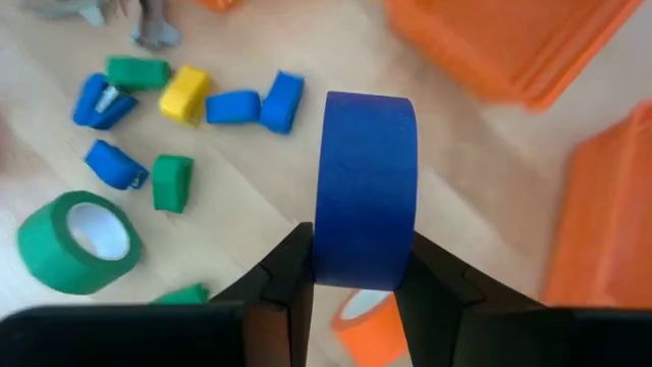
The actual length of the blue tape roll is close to 54 millimetres.
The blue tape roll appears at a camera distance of 80 millimetres.
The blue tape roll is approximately 24 millimetres in width.
